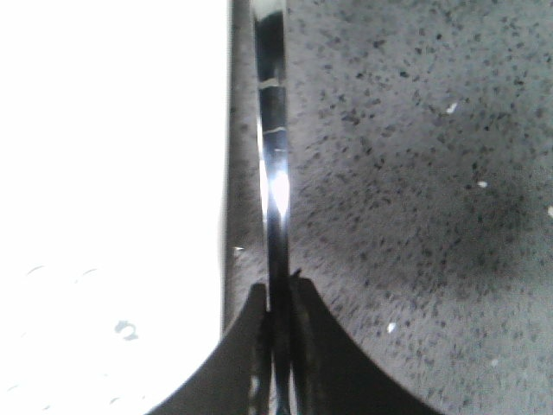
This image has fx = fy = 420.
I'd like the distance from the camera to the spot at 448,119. 159 millimeters.
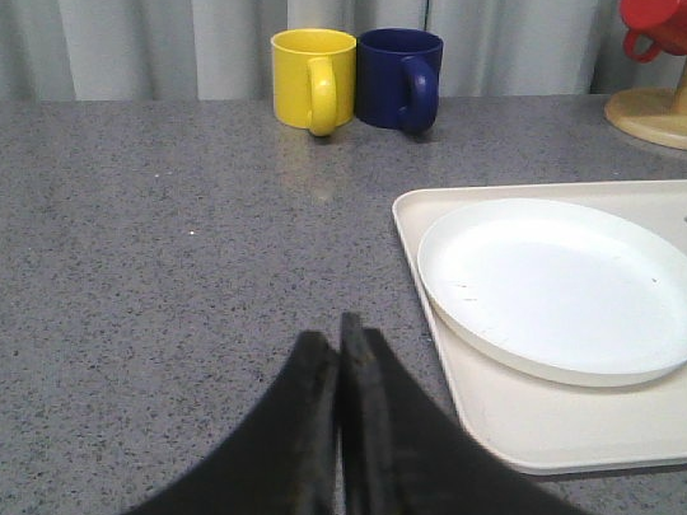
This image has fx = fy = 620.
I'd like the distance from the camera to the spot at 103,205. 505 millimeters.
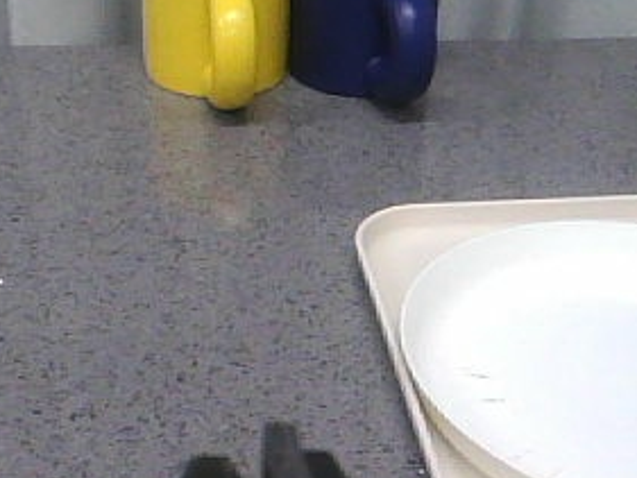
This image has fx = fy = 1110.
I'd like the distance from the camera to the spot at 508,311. 465 millimeters.
